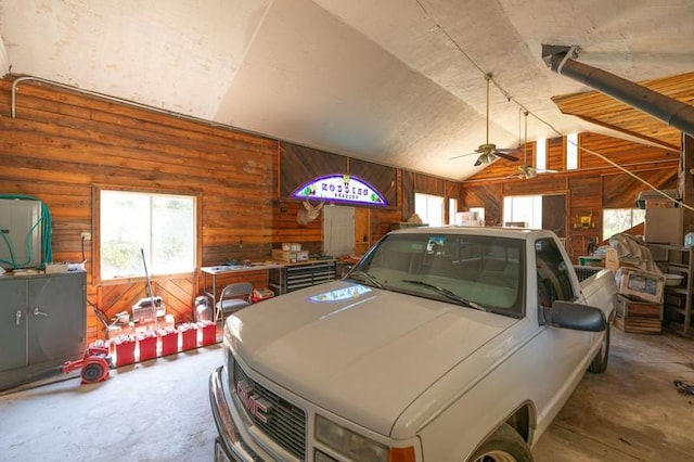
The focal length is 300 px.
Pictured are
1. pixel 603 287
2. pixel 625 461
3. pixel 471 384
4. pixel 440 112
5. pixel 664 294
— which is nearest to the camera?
pixel 471 384

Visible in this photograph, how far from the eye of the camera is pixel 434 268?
80.7 inches

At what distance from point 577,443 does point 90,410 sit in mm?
3866

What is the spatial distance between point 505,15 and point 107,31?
4.57 m

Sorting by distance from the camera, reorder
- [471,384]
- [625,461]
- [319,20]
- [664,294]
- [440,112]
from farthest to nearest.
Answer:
[440,112]
[664,294]
[319,20]
[625,461]
[471,384]

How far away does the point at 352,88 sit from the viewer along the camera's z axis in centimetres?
518

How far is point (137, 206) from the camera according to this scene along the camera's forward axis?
4.49 m

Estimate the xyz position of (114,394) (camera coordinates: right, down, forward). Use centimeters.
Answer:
(-220, 154, 288)

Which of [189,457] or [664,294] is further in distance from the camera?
[664,294]

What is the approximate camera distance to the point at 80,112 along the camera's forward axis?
3.97 meters

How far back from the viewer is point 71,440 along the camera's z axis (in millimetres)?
2250

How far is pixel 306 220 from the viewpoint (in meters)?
6.27

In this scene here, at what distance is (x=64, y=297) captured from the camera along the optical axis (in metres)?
3.28

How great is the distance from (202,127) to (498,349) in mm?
5231

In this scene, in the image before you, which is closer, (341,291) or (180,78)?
(341,291)

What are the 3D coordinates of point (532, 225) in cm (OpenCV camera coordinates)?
(604, -19, 989)

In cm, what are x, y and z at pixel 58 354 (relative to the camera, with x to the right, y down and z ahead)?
(-308, 131, 324)

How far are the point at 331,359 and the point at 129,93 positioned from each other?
478cm

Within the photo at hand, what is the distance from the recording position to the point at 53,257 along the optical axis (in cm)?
379

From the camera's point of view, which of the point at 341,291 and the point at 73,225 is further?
the point at 73,225

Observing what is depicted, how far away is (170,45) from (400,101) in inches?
153

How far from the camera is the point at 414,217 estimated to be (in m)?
8.70

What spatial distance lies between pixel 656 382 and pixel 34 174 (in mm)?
7217
